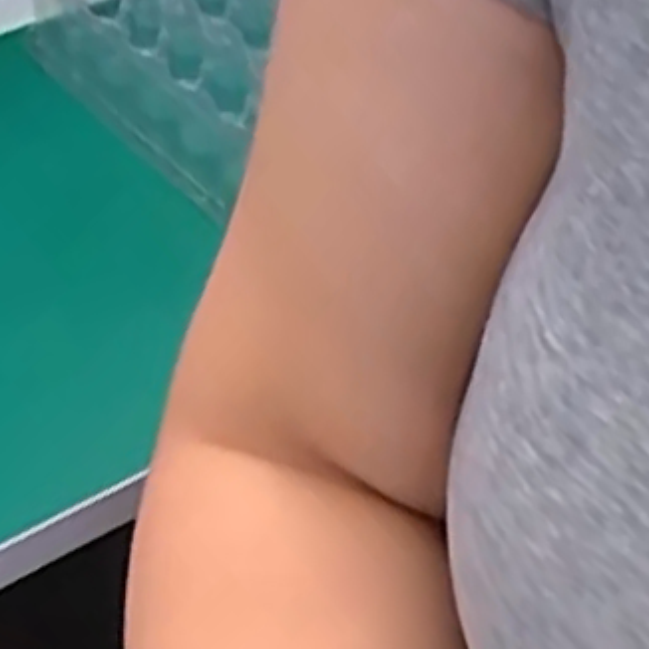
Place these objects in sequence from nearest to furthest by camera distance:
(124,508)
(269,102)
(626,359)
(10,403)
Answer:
(626,359)
(269,102)
(124,508)
(10,403)

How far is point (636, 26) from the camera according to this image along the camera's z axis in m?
0.20

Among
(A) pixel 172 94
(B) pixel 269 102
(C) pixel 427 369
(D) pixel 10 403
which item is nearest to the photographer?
(C) pixel 427 369

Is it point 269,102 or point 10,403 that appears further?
point 10,403

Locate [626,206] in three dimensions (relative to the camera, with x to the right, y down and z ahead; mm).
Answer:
(54, -21, 208)

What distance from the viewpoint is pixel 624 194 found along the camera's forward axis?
0.21m

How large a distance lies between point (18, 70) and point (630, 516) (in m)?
0.50

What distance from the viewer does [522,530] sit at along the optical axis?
0.23 m

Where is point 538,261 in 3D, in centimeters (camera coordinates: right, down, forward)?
(4.3, -1.3, 23.4)

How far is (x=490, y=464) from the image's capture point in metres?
0.24

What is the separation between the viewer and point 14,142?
0.64 meters

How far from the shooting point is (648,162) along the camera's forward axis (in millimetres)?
204

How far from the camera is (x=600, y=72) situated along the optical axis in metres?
0.21

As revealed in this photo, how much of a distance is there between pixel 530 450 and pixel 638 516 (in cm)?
2.6

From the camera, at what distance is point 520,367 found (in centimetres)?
23.4

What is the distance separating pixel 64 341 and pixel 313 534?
0.47 meters

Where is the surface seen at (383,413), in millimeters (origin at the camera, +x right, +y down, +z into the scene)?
(15, 22, 286)

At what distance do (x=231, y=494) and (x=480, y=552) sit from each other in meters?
0.07

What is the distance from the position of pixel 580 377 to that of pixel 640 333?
16 millimetres

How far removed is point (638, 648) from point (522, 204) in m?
0.10

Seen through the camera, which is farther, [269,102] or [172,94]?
[172,94]

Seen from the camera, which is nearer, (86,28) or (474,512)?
(474,512)

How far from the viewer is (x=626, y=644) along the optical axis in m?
0.22
